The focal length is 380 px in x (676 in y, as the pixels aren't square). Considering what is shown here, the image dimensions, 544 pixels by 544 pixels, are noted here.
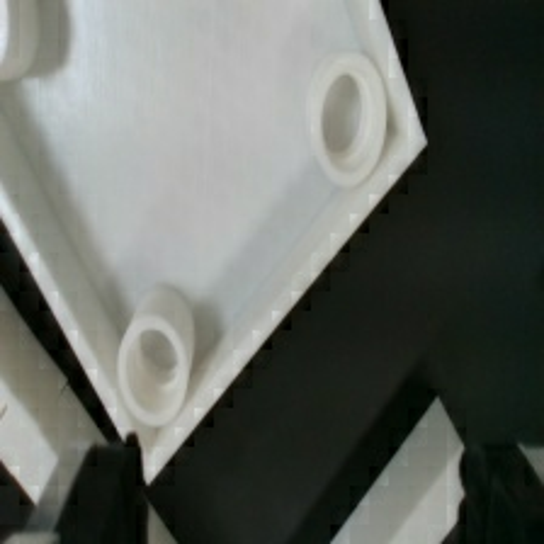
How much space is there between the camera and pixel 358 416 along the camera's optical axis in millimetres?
226

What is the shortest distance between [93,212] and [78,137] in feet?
0.071

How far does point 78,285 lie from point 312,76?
13.0cm

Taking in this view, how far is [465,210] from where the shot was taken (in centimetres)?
20.8

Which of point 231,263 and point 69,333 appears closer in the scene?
point 69,333

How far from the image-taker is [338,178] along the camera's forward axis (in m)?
0.173

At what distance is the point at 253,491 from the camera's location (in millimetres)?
230

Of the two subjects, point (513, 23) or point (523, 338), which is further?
point (523, 338)

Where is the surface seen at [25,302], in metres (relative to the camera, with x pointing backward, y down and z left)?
(-0.203, 0.010, 0.132)

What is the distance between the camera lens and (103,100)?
0.188 m

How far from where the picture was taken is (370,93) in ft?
0.566

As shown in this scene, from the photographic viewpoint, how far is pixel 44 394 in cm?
19.6

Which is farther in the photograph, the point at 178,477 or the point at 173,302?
the point at 178,477

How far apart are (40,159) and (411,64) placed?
0.187m

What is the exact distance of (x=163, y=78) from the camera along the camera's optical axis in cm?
18.7

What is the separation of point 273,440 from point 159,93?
0.125m

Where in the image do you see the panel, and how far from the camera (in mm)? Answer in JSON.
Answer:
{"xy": [219, 171], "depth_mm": 196}

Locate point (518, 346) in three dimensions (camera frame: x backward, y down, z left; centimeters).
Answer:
(-22.4, 2.6, -14.1)
